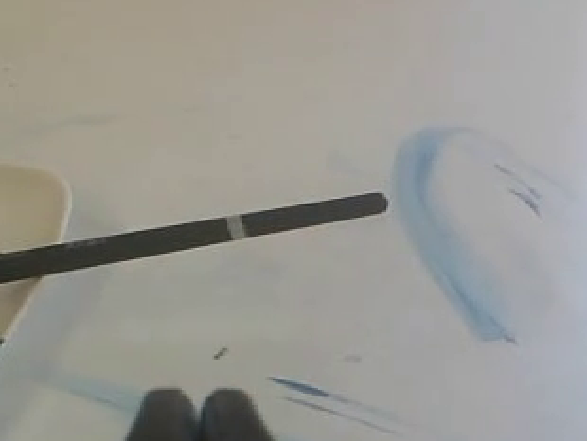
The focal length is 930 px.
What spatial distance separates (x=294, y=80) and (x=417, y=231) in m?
0.153

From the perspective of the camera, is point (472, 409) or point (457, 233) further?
point (457, 233)

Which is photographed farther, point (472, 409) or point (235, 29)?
point (235, 29)

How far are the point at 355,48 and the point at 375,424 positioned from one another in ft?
0.979

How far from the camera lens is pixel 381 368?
1.168 ft

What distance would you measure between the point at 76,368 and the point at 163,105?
0.205 m

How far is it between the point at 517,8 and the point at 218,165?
0.266m

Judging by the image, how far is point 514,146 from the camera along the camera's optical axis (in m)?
0.488

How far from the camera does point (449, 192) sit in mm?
451

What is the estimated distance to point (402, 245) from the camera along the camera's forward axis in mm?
418

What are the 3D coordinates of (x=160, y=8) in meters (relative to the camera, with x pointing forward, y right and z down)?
(0.619, -0.089, -0.142)

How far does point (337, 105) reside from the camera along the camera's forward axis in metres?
0.517

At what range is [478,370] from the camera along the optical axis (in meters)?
0.358

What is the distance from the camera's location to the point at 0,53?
56.1 centimetres

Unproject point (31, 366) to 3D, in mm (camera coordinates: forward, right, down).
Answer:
(345, -99, 55)

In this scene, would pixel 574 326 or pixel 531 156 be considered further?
pixel 531 156

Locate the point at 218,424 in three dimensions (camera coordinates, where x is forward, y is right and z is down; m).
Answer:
(0.108, -0.009, 0.024)

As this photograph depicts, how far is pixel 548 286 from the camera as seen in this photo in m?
0.399

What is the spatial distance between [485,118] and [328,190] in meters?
0.111

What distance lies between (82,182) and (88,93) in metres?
0.091

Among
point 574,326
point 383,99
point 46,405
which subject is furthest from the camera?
point 383,99

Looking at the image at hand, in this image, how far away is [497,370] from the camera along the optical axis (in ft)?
1.176

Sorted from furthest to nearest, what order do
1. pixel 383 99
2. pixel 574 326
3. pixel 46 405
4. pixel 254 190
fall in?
pixel 383 99 > pixel 254 190 > pixel 574 326 > pixel 46 405
